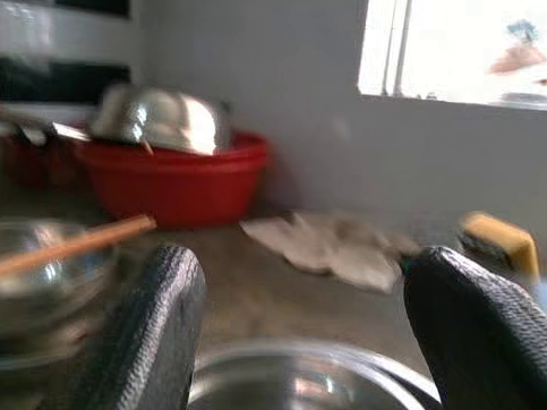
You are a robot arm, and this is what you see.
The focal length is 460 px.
Distance of the surface at x=369, y=47 from the lens, in millimetres?
=> 654 mm
please estimate depth for the surface at x=210, y=395
I need it in millimetres.
=> 241 mm
Camera distance of the surface at x=480, y=231, in millimetres?
=> 413 mm
